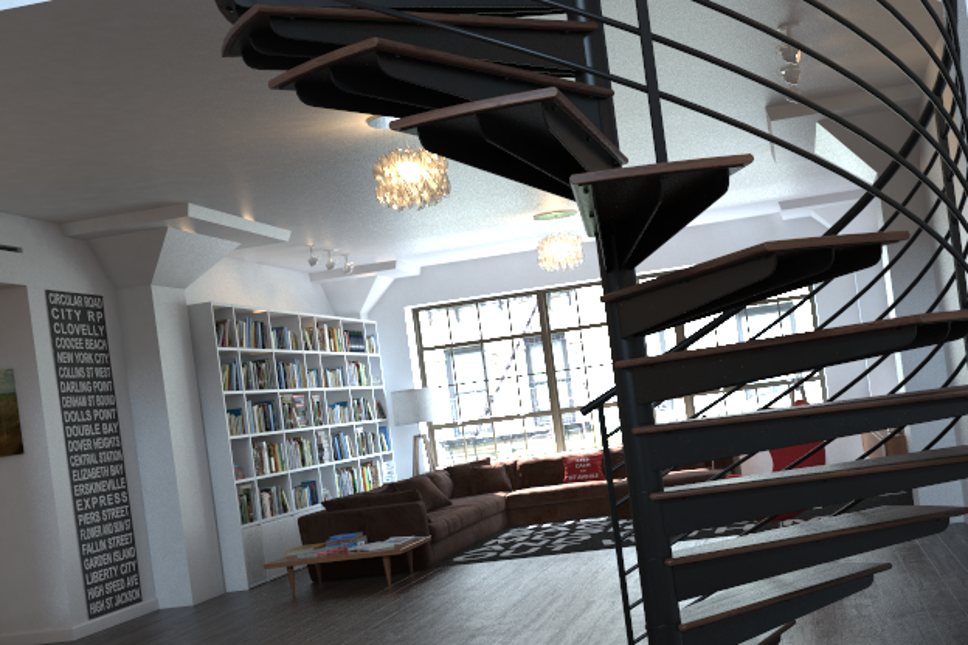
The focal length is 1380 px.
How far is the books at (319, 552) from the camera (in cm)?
1074.9
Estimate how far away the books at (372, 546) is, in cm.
1066.8
